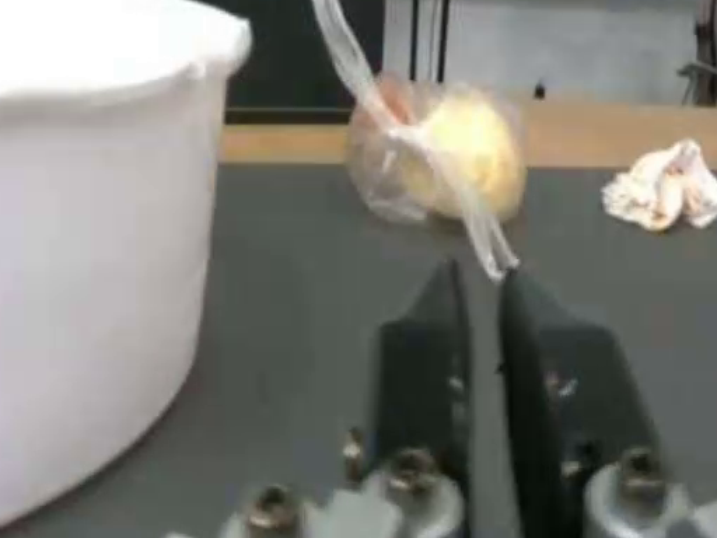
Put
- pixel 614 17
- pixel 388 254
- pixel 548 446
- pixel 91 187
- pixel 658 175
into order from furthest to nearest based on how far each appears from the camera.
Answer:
pixel 614 17 > pixel 658 175 > pixel 388 254 > pixel 91 187 > pixel 548 446

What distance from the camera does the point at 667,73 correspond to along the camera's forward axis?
3324 mm

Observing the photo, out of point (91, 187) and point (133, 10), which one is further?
point (133, 10)

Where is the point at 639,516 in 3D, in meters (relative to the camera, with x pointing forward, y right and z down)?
(0.084, 0.036, 0.024)

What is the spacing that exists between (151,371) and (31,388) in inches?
1.60

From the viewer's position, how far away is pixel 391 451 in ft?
0.316

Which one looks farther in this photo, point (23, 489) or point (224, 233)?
point (224, 233)

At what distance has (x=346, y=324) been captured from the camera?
296 millimetres

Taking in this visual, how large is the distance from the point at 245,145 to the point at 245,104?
5.1 centimetres

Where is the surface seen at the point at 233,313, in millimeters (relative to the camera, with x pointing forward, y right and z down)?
(299, -53, 14)

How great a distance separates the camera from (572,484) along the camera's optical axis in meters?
0.090

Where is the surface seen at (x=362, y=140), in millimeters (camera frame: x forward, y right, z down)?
(398, 3, -55)

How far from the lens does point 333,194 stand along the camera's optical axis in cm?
43.2

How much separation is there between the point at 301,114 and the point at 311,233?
0.222m

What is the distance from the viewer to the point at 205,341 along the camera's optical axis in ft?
0.911

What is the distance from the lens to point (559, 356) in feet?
0.356

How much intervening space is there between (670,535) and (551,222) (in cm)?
34.8

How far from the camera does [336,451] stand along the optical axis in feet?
0.743

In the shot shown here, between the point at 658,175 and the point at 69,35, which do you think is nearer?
the point at 69,35

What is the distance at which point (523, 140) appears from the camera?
0.416 meters

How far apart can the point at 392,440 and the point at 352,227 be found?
290 millimetres

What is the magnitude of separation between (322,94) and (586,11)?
9.557 ft

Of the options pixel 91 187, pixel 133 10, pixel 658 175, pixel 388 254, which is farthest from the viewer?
pixel 658 175
